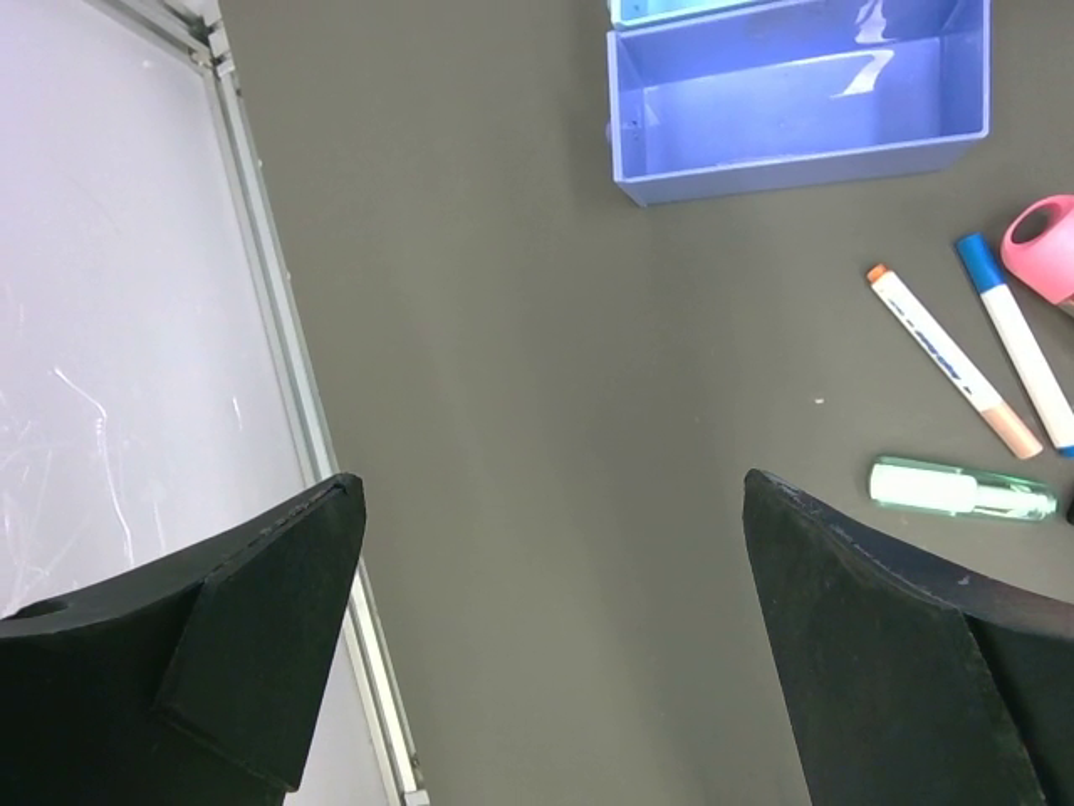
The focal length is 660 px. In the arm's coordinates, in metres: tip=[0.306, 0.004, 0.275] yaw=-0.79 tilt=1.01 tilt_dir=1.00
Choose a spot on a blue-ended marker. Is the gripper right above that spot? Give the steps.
Blue-ended marker: at (1037, 378)
Spot straight below the gripper: (697, 476)
Gap right in the image ≈ 0.172 m
Gap up in the image ≈ 0.048 m
Image right, in the arm's axes = (cos(yaw), sin(yaw)) = (cos(-0.79), sin(-0.79)) = (0.704, -0.710)
Image up, in the arm's axes = (-sin(yaw), cos(yaw)) = (0.710, 0.704)
Move = gap right * image right + gap up * image up = 0.172 * (0.704, -0.710) + 0.048 * (0.710, 0.704) = (0.155, -0.088) m
Target = tip + move = (0.306, 0.004) + (0.155, -0.088) = (0.461, -0.084) m
Length of the move = sqrt(0.155^2 + (-0.088)^2) = 0.178 m
Lined up (within 0.02 m)? 0.178 >= 0.02, so no
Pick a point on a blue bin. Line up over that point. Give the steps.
Blue bin: at (789, 93)
Spot straight below the gripper: (697, 476)
Gap right in the image ≈ 0.061 m
Gap up in the image ≈ 0.217 m
Image right, in the arm's axes = (cos(yaw), sin(yaw)) = (cos(-0.79), sin(-0.79)) = (0.704, -0.710)
Image up, in the arm's axes = (-sin(yaw), cos(yaw)) = (0.710, 0.704)
Move = gap right * image right + gap up * image up = 0.061 * (0.704, -0.710) + 0.217 * (0.710, 0.704) = (0.197, 0.109) m
Target = tip + move = (0.306, 0.004) + (0.197, 0.109) = (0.503, 0.113) m
Length of the move = sqrt(0.197^2 + 0.109^2) = 0.225 m
Lined up to begin with (within 0.02 m)? 0.225 >= 0.02, so no
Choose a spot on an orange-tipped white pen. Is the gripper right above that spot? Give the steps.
Orange-tipped white pen: at (927, 331)
Spot straight below the gripper: (697, 476)
Gap right in the image ≈ 0.123 m
Gap up in the image ≈ 0.076 m
Image right, in the arm's axes = (cos(yaw), sin(yaw)) = (cos(-0.79), sin(-0.79)) = (0.704, -0.710)
Image up, in the arm's axes = (-sin(yaw), cos(yaw)) = (0.710, 0.704)
Move = gap right * image right + gap up * image up = 0.123 * (0.704, -0.710) + 0.076 * (0.710, 0.704) = (0.141, -0.034) m
Target = tip + move = (0.306, 0.004) + (0.141, -0.034) = (0.447, -0.030) m
Length of the move = sqrt(0.141^2 + (-0.034)^2) = 0.145 m
Lined up (within 0.02 m)? 0.145 >= 0.02, so no
